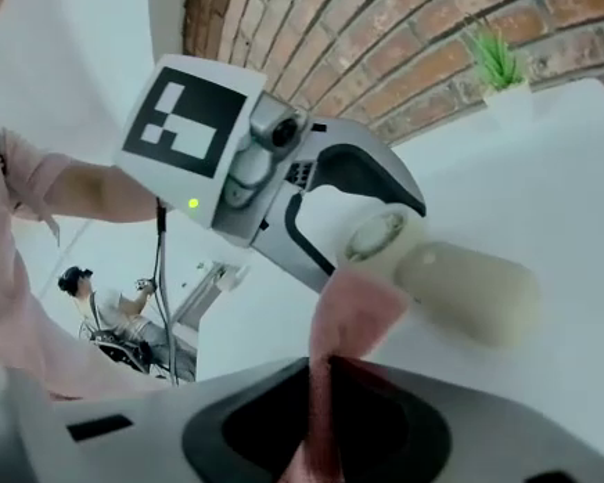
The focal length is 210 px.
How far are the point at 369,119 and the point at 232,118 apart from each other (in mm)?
408

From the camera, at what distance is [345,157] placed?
0.500 ft

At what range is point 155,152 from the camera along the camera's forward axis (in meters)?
0.090

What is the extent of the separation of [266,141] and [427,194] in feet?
0.605

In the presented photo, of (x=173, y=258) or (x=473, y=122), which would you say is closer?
(x=473, y=122)

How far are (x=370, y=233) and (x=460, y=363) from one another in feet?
0.342

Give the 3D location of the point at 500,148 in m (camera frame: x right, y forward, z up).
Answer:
(0.206, 0.155, 0.102)

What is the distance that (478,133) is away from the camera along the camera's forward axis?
0.204 metres

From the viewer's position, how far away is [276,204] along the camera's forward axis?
0.138m

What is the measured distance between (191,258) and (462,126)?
91.56 inches

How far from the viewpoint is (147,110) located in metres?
0.086

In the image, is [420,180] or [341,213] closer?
[420,180]

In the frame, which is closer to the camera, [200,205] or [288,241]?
[200,205]

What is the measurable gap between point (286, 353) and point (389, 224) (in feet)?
0.511

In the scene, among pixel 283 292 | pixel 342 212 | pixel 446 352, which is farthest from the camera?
pixel 342 212

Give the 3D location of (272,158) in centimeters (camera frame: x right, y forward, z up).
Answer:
(-1.9, 12.5, 5.1)

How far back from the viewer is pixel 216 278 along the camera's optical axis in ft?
1.780

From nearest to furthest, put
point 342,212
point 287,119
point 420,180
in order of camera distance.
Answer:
point 287,119 < point 420,180 < point 342,212

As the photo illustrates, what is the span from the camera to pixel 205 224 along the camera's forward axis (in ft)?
0.339

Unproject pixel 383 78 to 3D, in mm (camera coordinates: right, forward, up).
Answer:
(143, 315, 305)

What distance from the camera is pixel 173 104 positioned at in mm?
90

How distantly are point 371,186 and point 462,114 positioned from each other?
0.947ft

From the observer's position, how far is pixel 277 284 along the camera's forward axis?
1.122ft
